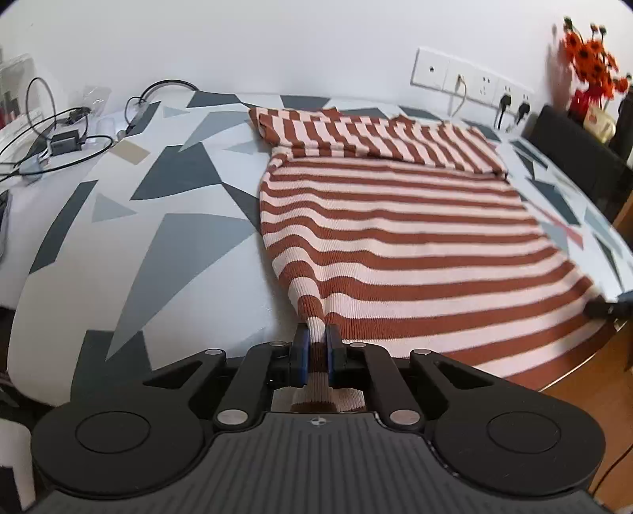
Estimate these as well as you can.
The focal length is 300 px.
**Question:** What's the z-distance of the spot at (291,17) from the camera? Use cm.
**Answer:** Around 45.7 centimeters.

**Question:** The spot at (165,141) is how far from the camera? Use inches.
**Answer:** Around 15.2 inches.

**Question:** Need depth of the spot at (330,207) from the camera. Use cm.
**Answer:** Around 28.2 centimeters.

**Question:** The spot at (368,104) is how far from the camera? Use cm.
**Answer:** Around 58.9 centimeters.

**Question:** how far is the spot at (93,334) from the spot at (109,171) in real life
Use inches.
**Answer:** Around 9.5 inches.

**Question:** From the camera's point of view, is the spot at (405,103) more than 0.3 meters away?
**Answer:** Yes.

